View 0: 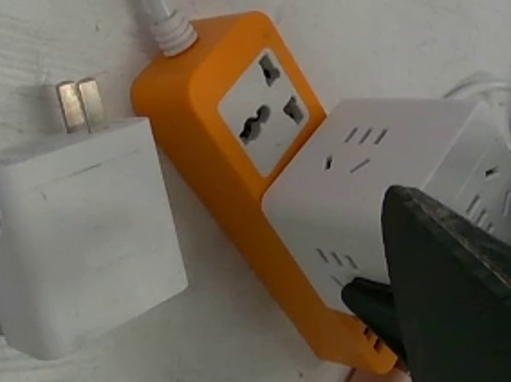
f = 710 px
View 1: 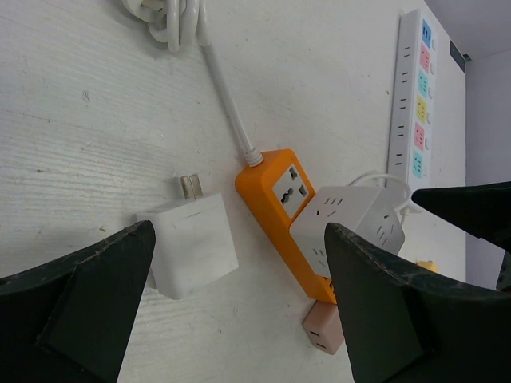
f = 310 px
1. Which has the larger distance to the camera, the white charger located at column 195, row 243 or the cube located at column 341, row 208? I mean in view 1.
The cube
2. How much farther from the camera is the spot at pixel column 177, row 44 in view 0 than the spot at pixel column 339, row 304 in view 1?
11.6 centimetres
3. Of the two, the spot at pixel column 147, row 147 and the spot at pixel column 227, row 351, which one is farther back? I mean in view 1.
The spot at pixel column 227, row 351
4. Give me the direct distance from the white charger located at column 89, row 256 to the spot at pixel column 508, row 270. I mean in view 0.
12.9 centimetres
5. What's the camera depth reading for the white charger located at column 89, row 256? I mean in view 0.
19.9 centimetres
